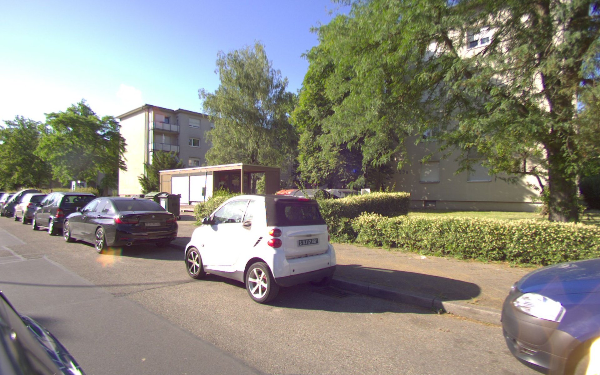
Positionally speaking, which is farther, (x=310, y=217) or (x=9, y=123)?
(x=9, y=123)

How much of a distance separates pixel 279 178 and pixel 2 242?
588 inches

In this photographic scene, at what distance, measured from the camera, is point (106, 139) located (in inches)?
1407

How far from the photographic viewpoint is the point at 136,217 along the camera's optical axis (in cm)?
791

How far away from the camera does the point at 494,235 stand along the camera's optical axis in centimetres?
644

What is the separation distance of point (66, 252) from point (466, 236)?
991cm

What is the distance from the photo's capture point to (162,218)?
8104 millimetres

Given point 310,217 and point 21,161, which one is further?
point 21,161

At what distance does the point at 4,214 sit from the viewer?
60.9 feet

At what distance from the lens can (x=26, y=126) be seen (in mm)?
62842

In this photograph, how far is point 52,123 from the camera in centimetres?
3308

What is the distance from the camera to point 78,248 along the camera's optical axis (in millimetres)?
8939

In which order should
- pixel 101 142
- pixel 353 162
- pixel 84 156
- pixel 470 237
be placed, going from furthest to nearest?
pixel 84 156 → pixel 101 142 → pixel 353 162 → pixel 470 237

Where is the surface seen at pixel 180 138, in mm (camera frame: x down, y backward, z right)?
(-6160, -41683, -15319)

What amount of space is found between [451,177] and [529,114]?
12.3 metres

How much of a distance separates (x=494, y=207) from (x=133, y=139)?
41.9m

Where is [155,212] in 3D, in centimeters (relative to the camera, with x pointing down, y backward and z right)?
(67, -822, -370)

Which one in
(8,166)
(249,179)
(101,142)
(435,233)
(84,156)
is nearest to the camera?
(435,233)

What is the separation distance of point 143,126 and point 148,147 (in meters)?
2.93

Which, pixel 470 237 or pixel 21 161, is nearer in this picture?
pixel 470 237

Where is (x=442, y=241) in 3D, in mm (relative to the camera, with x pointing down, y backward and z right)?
(1220, -7155, 3382)

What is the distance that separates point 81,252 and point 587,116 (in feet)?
42.4

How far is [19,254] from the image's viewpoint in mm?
7747
